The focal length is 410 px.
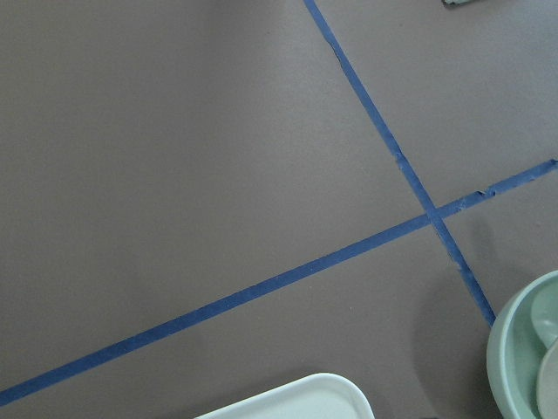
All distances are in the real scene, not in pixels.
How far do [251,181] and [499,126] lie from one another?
0.23 m

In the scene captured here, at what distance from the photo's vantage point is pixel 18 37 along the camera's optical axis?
14.96 inches

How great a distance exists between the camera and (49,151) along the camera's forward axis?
1.132 feet

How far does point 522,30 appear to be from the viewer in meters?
0.41

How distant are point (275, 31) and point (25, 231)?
28.3cm

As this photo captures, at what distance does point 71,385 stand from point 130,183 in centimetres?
15.8

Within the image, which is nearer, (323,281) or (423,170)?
(323,281)

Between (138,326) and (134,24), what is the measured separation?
0.925ft

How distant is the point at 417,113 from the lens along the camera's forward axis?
1.216 ft

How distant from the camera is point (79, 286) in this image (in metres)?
0.31

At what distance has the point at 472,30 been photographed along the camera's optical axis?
403 mm

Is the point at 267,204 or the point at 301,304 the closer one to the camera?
the point at 301,304

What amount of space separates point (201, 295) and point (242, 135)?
14.1cm

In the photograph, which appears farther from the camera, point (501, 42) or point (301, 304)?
point (501, 42)

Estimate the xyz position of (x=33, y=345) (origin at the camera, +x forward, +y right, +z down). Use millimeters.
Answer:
(297, -181, 98)

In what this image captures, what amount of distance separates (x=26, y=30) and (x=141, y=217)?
22.5cm

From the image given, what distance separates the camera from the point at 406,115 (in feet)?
1.21

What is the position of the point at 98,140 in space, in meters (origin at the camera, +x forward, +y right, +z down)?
(0.350, -0.157, -0.062)

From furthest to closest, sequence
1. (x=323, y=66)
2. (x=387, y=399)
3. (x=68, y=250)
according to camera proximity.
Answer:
(x=323, y=66), (x=68, y=250), (x=387, y=399)

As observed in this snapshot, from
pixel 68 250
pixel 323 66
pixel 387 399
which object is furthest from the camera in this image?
pixel 323 66

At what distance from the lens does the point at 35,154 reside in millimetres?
344

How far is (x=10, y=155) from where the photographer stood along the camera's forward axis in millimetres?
343

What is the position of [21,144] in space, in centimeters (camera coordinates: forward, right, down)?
(34.6, -22.1, -5.8)
